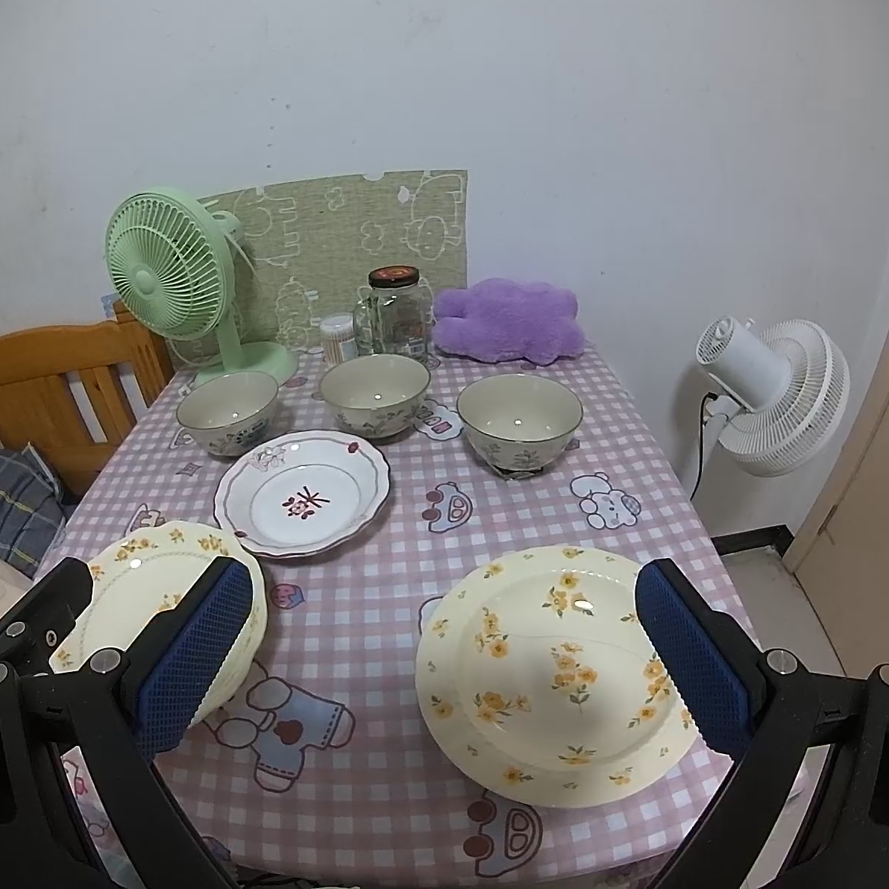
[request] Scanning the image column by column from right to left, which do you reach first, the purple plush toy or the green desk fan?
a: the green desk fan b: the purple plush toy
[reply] b
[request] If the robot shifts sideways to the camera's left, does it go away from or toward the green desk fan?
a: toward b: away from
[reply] a
